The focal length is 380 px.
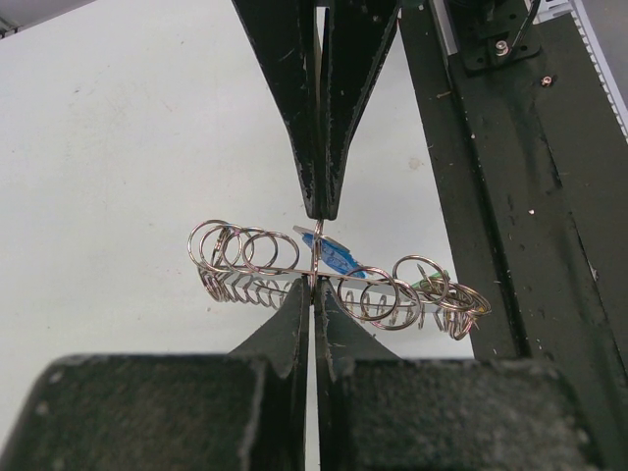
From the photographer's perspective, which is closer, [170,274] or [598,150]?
[598,150]

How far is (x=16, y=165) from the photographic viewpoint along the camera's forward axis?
559 millimetres

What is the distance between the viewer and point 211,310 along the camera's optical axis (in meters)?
0.402

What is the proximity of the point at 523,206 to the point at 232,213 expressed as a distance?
291 millimetres

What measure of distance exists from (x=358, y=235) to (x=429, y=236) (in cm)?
6.7

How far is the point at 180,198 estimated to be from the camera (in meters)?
0.455

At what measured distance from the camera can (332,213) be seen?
153 mm

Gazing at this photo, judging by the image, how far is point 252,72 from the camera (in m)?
0.477

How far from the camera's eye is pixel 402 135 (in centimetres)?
39.3

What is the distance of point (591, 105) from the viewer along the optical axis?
1.120 feet

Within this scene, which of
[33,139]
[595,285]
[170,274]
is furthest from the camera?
[33,139]

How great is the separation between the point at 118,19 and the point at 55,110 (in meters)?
0.171

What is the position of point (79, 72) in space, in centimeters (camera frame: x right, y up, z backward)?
(-36.2, 25.3, -57.8)

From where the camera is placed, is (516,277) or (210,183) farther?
(210,183)

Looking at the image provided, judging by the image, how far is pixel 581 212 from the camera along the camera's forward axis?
1.051 ft

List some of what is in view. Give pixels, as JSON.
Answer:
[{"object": "keyring", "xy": [245, 257]}, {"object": "blue tag", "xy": [336, 257]}]

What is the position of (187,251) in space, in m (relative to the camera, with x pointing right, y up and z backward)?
(-0.146, -0.015, -0.431)

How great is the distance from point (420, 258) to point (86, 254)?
40.2cm
